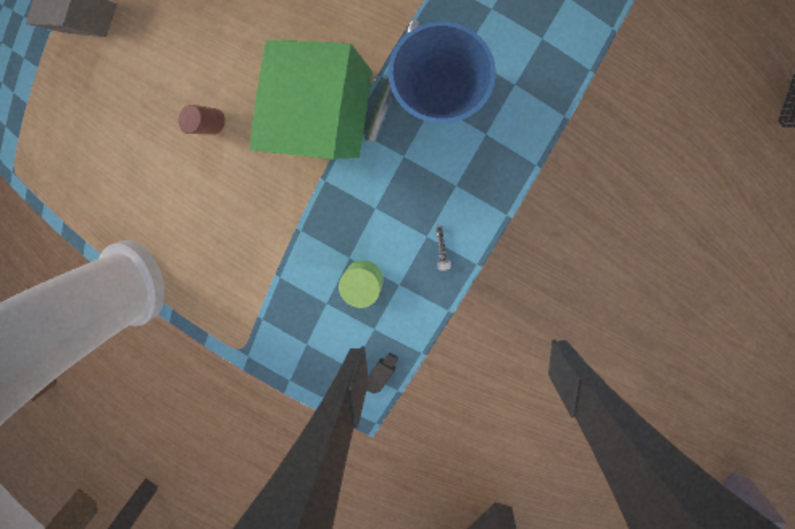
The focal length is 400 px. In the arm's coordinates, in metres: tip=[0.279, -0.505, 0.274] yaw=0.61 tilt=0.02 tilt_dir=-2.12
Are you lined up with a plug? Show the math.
Plug: at (381, 373)
Where the gripper would land: (444, 235)
Error right in the picture ≈ -0.059 m
Error up in the picture ≈ -0.123 m
Picture right, in the arm's axes = (cos(yaw), sin(yaw)) = (cos(0.61), sin(0.61)) = (0.820, 0.573)
Picture up, in the arm's axes = (-sin(yaw), cos(yaw)) = (-0.573, 0.820)
Move = error right · picture right + error up · picture up = -0.059 · (0.820, 0.573) + (-0.123) · (-0.573, 0.820) = (0.022, -0.135) m
Target = tip + move = (0.279, -0.505) + (0.022, -0.135) = (0.301, -0.640) m
Length of the move = √(0.022² + (-0.135)²) = 0.137 m
Lined up (within 0.02 m)? 0.137 ≥ 0.02, so no
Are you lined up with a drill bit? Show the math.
Drill bit: at (382, 104)
Where the gripper would land: (444, 235)
Error right in the picture ≈ -0.046 m
Error up in the picture ≈ 0.108 m
Picture right, in the arm's axes = (cos(yaw), sin(yaw)) = (cos(0.61), sin(0.61)) = (0.820, 0.573)
Picture up, in the arm's axes = (-sin(yaw), cos(yaw)) = (-0.573, 0.820)
Move = error right · picture right + error up · picture up = -0.046 · (0.820, 0.573) + 0.108 · (-0.573, 0.820) = (-0.100, 0.062) m
Target = tip + move = (0.279, -0.505) + (-0.100, 0.062) = (0.179, -0.443) m
Length of the move = √((-0.100)² + 0.062²) = 0.118 m
Lined up (within 0.02 m)? 0.118 ≥ 0.02, so no
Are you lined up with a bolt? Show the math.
Bolt: at (442, 254)
Where the gripper would land: (444, 235)
Error right in the picture ≈ -0.002 m
Error up in the picture ≈ -0.013 m
Picture right, in the arm's axes = (cos(yaw), sin(yaw)) = (cos(0.61), sin(0.61)) = (0.820, 0.573)
Picture up, in the arm's axes = (-sin(yaw), cos(yaw)) = (-0.573, 0.820)
Move = error right · picture right + error up · picture up = -0.002 · (0.820, 0.573) + (-0.013) · (-0.573, 0.820) = (0.006, -0.012) m
Target = tip + move = (0.279, -0.505) + (0.006, -0.012) = (0.285, -0.517) m
Length of the move = √(0.006² + (-0.012)²) = 0.013 m
Lined up (within 0.02 m)? 0.013 < 0.02, so yes
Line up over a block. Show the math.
Block: at (310, 100)
Where the gripper would land: (444, 235)
Error right in the picture ≈ -0.081 m
Error up in the picture ≈ 0.103 m
Picture right, in the arm's axes = (cos(yaw), sin(yaw)) = (cos(0.61), sin(0.61)) = (0.820, 0.573)
Picture up, in the arm's axes = (-sin(yaw), cos(yaw)) = (-0.573, 0.820)
Move = error right · picture right + error up · picture up = -0.081 · (0.820, 0.573) + 0.103 · (-0.573, 0.820) = (-0.125, 0.038) m
Target = tip + move = (0.279, -0.505) + (-0.125, 0.038) = (0.154, -0.467) m
Length of the move = √((-0.125)² + 0.038²) = 0.131 m
Already lined up (within 0.02 m)? 0.131 ≥ 0.02, so no
